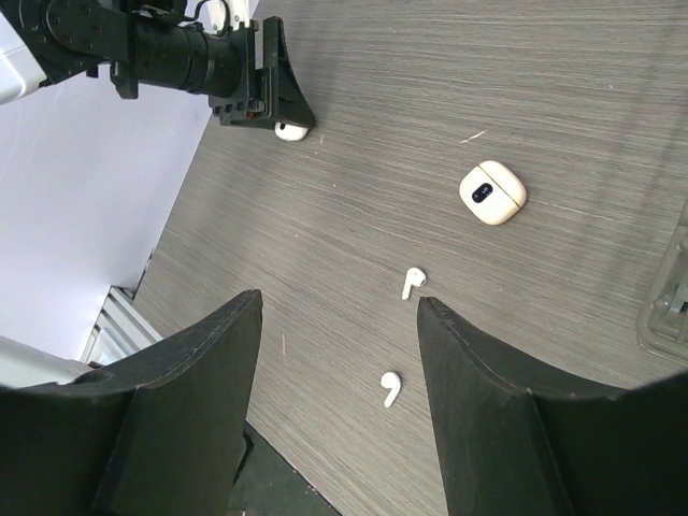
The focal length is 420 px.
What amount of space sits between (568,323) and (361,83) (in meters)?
0.337

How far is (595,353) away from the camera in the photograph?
11.96 inches

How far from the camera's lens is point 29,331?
640 millimetres

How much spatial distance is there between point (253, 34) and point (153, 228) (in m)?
0.423

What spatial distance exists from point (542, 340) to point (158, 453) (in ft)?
1.038

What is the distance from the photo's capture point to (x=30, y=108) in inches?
21.16

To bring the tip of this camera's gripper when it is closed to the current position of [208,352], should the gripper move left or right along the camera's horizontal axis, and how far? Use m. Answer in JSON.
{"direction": "left", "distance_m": 0.028}

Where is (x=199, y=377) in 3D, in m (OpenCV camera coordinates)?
(-0.031, 0.025, 0.088)

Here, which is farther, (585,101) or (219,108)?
(219,108)

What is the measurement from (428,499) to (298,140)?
0.407 metres

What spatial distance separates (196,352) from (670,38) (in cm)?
40.6

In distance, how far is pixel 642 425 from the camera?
0.043 metres

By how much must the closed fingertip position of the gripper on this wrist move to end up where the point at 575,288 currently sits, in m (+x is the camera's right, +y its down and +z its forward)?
(0.178, 0.006, 0.170)

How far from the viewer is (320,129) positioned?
50.5cm

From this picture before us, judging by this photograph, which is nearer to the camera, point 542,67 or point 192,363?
point 192,363

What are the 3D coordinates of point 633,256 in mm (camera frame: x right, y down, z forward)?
(209, -1, 302)

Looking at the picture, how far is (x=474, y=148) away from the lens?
0.390 meters

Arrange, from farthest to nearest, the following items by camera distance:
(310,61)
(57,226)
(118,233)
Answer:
(118,233) > (57,226) > (310,61)

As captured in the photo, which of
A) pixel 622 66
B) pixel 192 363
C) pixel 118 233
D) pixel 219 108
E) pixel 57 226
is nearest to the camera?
pixel 192 363

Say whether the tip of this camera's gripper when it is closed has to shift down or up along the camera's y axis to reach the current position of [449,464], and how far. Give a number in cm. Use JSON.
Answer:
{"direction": "down", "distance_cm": 3.4}

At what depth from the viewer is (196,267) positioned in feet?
1.932

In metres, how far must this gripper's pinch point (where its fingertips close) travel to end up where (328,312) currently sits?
0.298

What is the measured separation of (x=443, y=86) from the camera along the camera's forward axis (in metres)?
0.422

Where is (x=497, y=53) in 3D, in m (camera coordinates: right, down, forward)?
(0.144, -0.194, 0.396)

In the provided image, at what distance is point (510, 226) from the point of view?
1.170 feet

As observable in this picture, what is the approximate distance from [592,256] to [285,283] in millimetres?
310
